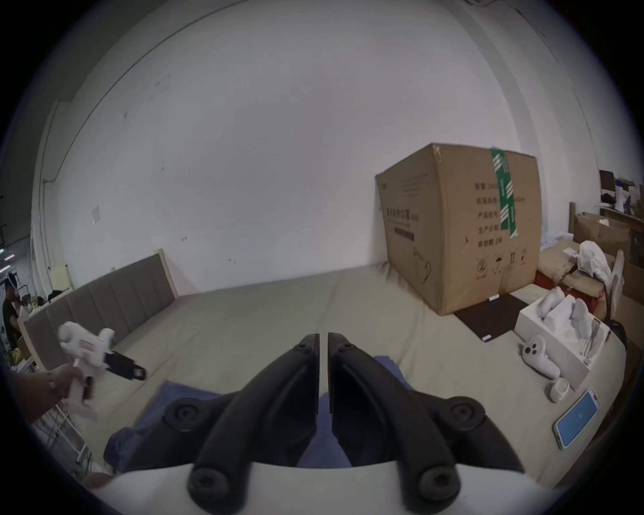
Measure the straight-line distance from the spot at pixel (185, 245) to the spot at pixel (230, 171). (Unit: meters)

0.583

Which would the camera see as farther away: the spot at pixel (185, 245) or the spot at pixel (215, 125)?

spot at pixel (185, 245)

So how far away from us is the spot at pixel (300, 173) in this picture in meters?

0.966

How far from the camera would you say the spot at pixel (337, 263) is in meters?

1.091

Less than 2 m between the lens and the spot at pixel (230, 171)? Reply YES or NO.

YES

